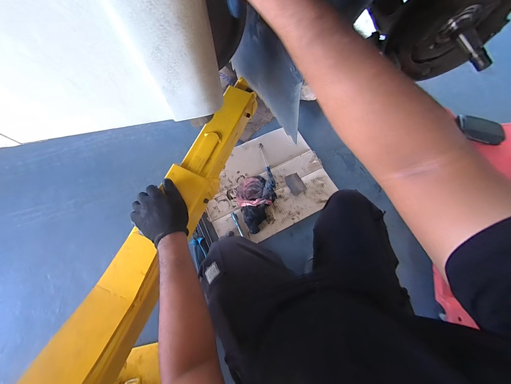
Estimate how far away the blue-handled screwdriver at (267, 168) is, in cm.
99.7
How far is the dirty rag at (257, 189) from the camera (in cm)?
94.7
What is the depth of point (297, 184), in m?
0.983
